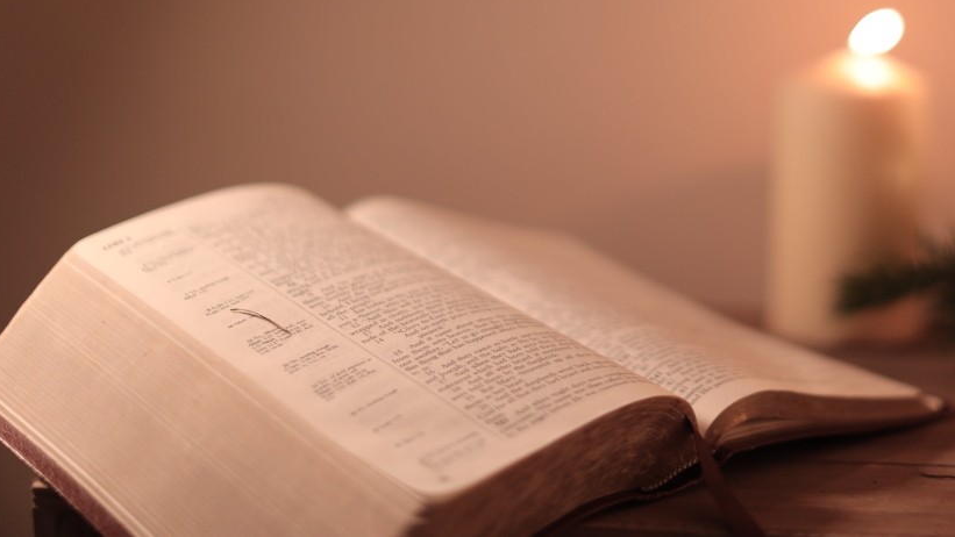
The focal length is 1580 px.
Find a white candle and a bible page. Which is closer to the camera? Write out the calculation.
White candle: pixel (843, 178), depth ≈ 76.9 cm
Bible page: pixel (358, 333), depth ≈ 55.6 cm
Depths: 55.6 < 76.9
Closer to the camera: bible page
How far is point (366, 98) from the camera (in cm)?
90.2
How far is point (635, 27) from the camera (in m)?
0.874
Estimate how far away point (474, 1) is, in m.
0.885
